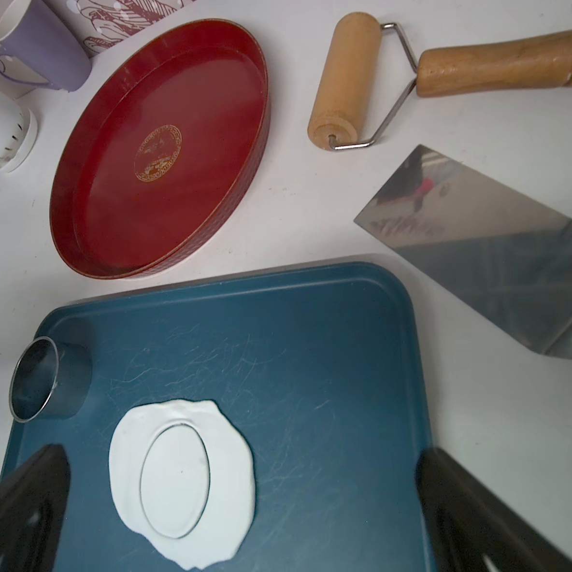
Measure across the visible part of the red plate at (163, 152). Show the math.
Physical size: about 29.3 cm
Edge pixels: (90, 275), (239, 26)
Apparent size = sqrt((239 - 90)^2 + (275 - 26)^2) = 290 px
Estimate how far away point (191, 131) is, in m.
0.362
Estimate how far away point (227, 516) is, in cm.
21.4
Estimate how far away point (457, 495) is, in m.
0.069
